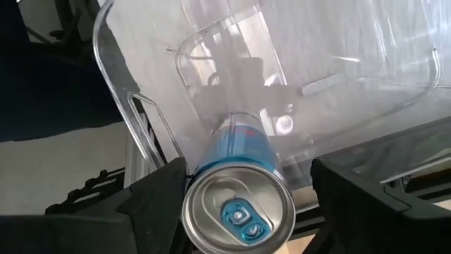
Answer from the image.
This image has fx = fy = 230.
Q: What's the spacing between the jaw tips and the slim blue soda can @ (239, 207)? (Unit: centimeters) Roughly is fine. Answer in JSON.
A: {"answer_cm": 2}
